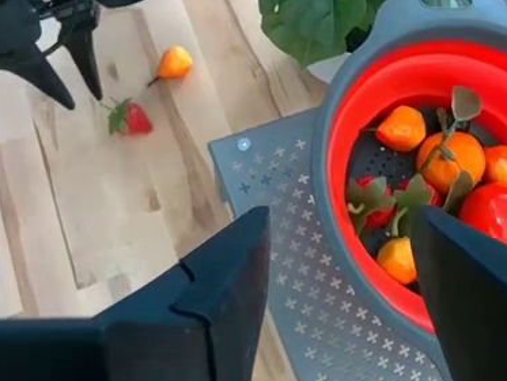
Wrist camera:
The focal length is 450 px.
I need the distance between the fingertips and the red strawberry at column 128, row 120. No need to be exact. Approx. 379 millimetres.
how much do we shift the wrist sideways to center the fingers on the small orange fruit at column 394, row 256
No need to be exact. 41 millimetres right.
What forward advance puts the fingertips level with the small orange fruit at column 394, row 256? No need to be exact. Approx. 133 millimetres.
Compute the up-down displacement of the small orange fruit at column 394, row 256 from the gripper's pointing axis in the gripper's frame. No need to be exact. 96 millimetres down.
